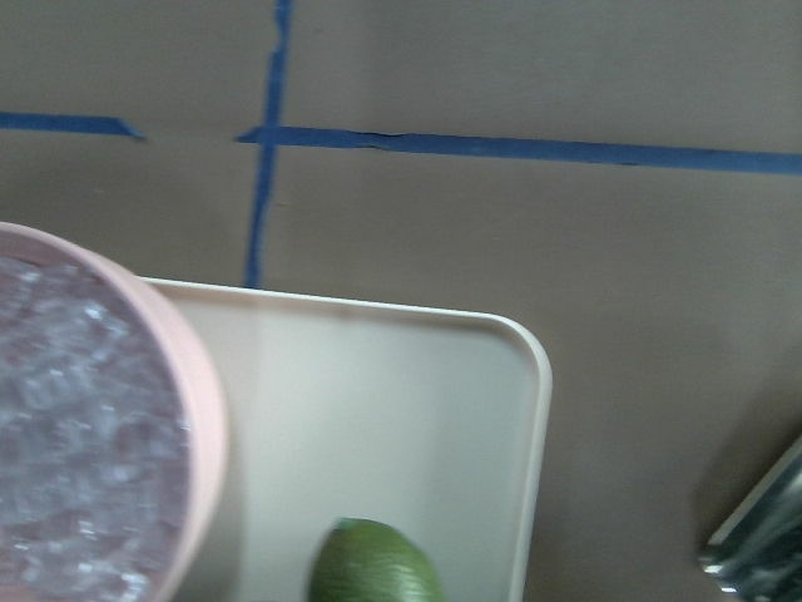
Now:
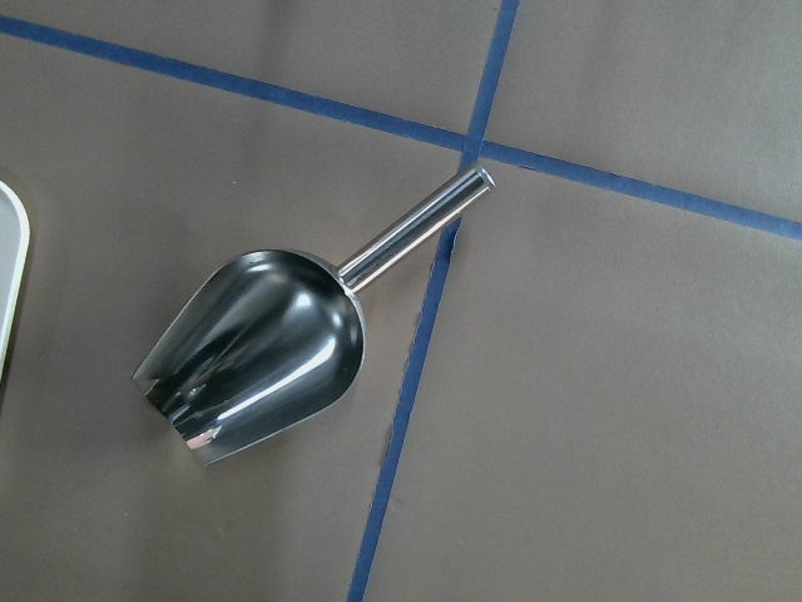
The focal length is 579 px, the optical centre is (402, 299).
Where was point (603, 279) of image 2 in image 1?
out of view
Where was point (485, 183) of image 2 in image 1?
out of view
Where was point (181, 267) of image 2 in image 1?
[731, 393]
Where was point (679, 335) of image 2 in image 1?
out of view
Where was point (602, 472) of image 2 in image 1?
out of view
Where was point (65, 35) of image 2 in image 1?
[561, 148]
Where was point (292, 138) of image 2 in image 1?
out of view
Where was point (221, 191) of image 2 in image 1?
[771, 294]
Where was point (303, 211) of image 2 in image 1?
out of view
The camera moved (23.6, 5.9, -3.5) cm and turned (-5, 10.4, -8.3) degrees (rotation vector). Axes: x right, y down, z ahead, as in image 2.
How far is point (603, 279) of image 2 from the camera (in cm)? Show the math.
In image 1: out of view, so can't triangulate
Depth ≈ 35.7 cm
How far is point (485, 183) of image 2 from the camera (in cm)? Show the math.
In image 1: out of view, so can't triangulate
Depth ≈ 29.3 cm
